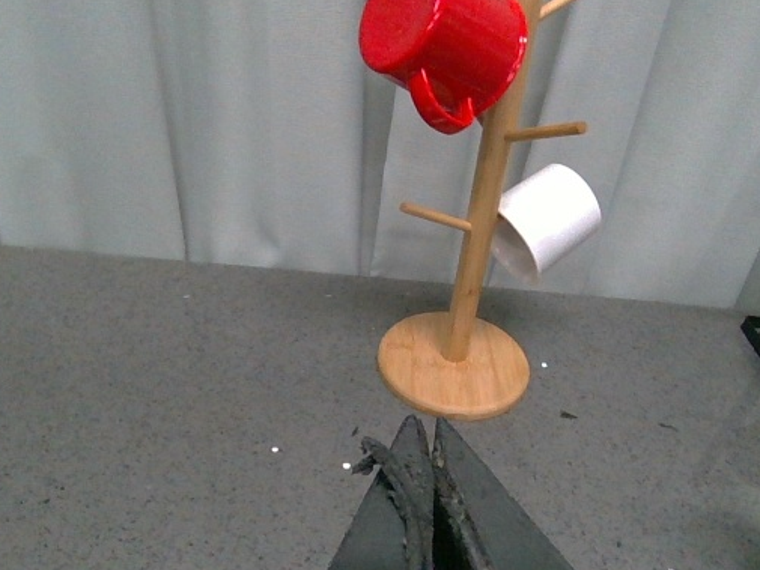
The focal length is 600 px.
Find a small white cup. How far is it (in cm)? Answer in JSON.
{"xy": [548, 212], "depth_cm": 43.5}
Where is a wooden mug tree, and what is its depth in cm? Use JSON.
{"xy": [450, 364], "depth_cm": 51.2}
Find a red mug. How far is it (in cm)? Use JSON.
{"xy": [438, 32], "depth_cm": 30.7}
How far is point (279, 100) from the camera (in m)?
0.538
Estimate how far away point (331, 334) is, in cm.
55.4
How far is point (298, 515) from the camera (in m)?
0.396
